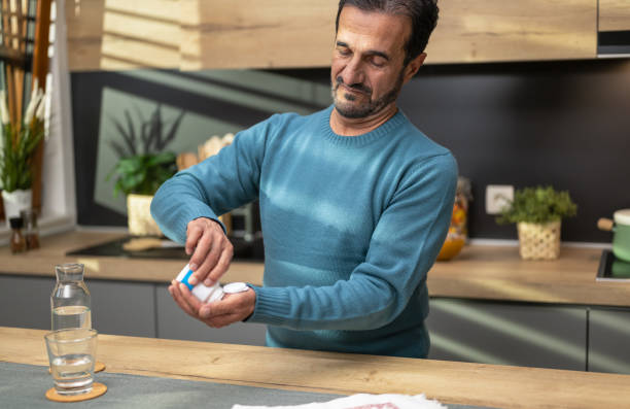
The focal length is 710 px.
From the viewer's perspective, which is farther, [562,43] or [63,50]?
[63,50]

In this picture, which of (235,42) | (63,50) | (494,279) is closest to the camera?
(494,279)

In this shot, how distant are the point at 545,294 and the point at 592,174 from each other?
749 millimetres

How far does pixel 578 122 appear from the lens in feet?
8.87

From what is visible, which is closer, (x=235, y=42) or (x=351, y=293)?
(x=351, y=293)

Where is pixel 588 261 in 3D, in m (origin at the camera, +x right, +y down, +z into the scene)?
(0.96, 0.20, 2.47)

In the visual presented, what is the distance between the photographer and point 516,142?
2.77 meters

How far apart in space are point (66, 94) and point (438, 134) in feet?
5.69

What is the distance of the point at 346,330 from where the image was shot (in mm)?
1409

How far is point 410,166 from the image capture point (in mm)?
1448

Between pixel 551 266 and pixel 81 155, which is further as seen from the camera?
pixel 81 155

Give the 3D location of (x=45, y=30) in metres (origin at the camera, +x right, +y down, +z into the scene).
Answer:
(-1.19, -0.77, 3.13)

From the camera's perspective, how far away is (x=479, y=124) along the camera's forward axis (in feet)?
9.23

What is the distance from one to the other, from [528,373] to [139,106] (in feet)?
7.92

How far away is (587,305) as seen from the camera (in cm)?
216

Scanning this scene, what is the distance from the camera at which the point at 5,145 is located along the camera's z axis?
2.89 metres

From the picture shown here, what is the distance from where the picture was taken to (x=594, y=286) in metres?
2.13

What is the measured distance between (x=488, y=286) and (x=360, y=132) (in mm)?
904

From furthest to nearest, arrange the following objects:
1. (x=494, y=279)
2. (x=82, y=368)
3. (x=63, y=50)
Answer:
1. (x=63, y=50)
2. (x=494, y=279)
3. (x=82, y=368)

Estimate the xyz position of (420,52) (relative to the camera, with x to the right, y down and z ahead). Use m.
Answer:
(0.22, -0.32, 1.50)

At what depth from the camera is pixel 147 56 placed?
2939 mm

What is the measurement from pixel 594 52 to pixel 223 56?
1.31 meters

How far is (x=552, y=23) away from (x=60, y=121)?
219 centimetres
